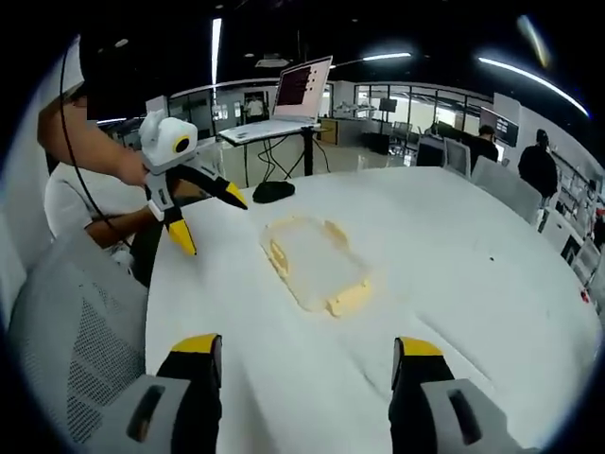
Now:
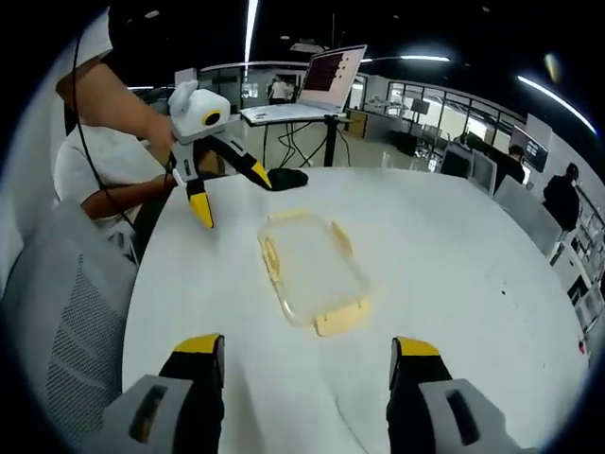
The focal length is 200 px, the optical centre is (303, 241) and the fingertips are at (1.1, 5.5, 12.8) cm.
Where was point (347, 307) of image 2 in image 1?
[353, 288]
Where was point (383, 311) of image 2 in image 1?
[386, 288]
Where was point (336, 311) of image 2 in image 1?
[344, 293]
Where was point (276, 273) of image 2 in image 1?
[285, 270]
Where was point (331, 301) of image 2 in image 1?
[338, 286]
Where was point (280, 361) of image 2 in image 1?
[302, 345]
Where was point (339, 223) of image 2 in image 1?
[333, 221]
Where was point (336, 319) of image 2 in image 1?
[345, 299]
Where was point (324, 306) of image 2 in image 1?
[333, 292]
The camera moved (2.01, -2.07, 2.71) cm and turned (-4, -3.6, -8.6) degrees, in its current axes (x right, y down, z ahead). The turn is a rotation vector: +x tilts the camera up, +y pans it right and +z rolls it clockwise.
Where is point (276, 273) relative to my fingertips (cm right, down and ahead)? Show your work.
Same point in image 1: (285, 270)
Lens distortion: small
Corrected for the turn = (285, 270) rotated by (4, 3.6, 8.6) degrees = (295, 254)
Parallax in x = 295 - 276 = 19 px
Pixels from centre = 295 - 303 = -8 px
Depth = (focal length * move right - pixels from centre * move ahead) / parallax = (200 * 2.01 - (-8) * 2.71) / 19 = (402 - (-21.68)) / 19 = 423.68 / 19 = 22.3 cm
Right of the camera ≈ -3.1 cm
Down from the camera ≈ 3.7 cm
From the fingertips = (right, down, depth) - fingertips = (-3.1, 3.7, 22.3) - (1.1, 5.5, 12.8) = (-4.2, -1.8, 9.5) cm
Is that point where the fingertips would close? no
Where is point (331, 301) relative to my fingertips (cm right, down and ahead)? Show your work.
Same point in image 1: (338, 286)
Lens distortion: small
Corrected for the turn = (338, 286) rotated by (4, 3.6, 8.6) degrees = (344, 278)
Parallax in y = 278 - 301 = -23 px
Pixels from centre = 278 - 241 = 37 px
Depth = (focal length * move down - pixels from centre * move ahead) / parallax = (200 * (-2.07) - 37 * 2.71) / (-23) = (-414 - 100.27) / (-23) = -514.27 / (-23) = 22.4 cm
Right of the camera ≈ 3.2 cm
Down from the camera ≈ 7.0 cm
From the fingertips = (right, down, depth) - fingertips = (3.2, 7.0, 22.4) - (1.1, 5.5, 12.8) = (2.1, 1.5, 9.6) cm
Is that point where the fingertips would close? no
